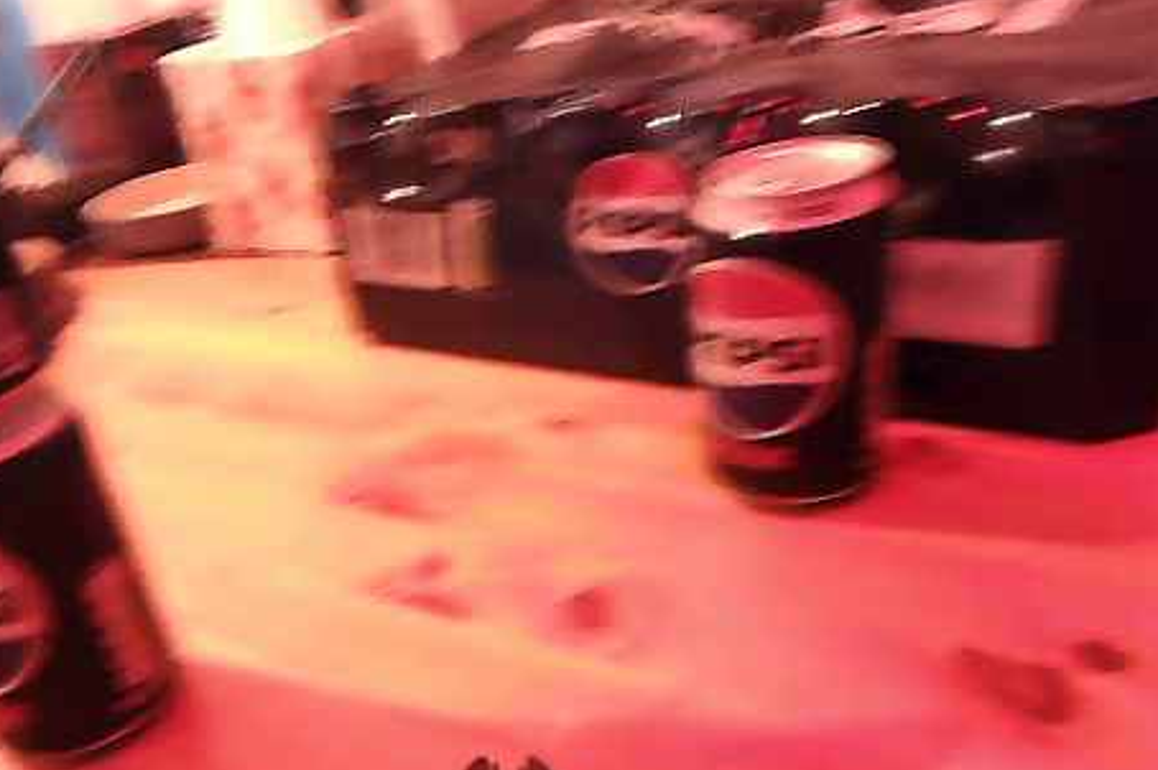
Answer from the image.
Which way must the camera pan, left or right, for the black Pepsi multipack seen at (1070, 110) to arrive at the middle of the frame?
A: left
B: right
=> B
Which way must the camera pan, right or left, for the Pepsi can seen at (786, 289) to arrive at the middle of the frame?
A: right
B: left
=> A
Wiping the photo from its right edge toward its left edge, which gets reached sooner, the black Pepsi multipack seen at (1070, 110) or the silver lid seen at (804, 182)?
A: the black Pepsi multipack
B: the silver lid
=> A
